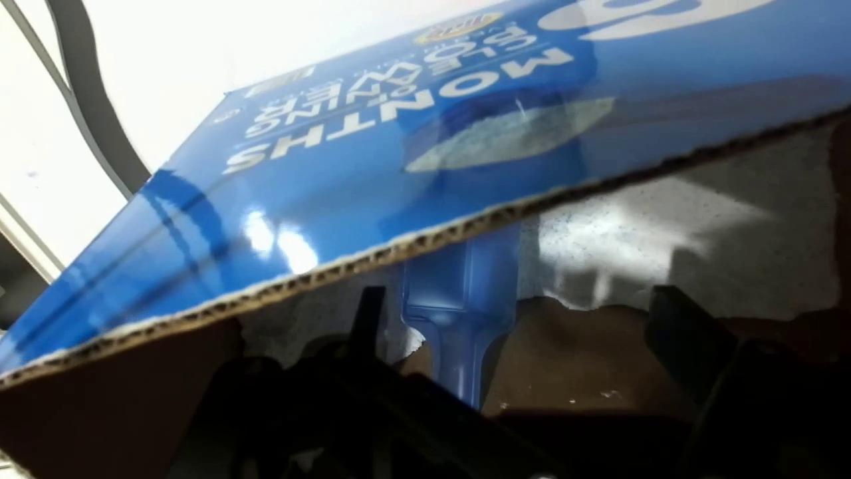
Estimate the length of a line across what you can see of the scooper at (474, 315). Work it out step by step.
Physical size ≈ 5.8 cm
Edges: (402, 312), (514, 317)
Size in the image = √((514 - 402)² + (317 - 312)²) = 112 px
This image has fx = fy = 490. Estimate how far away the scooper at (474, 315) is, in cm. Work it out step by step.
Depth = focal length × physical size / size in the image = 490 × 5.8 / 112 = 25.4 cm
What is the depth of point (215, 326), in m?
0.209
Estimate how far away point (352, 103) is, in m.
0.186
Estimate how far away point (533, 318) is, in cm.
28.3
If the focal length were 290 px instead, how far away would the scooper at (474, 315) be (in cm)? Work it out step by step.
Depth = focal length × physical size / size in the image = 290 × 5.8 / 112 = 15.0 cm
